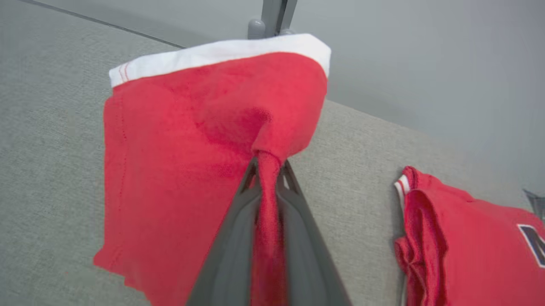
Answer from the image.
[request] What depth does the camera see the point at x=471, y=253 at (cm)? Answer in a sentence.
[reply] Along the camera's viewing axis, the point at x=471, y=253 is 17.1 centimeters out.
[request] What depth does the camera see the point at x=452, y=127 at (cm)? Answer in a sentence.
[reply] Along the camera's viewing axis, the point at x=452, y=127 is 55.3 centimeters out.
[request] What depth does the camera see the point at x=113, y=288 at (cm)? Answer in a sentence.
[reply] Along the camera's viewing axis, the point at x=113, y=288 is 14.1 centimeters out.
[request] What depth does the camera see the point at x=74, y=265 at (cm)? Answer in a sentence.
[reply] Along the camera's viewing axis, the point at x=74, y=265 is 14.2 centimeters out.
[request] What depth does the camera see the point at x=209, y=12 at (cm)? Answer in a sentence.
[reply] Along the camera's viewing axis, the point at x=209, y=12 is 45.7 centimeters out.
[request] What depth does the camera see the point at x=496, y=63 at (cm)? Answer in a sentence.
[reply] Along the camera's viewing axis, the point at x=496, y=63 is 38.1 centimeters out.
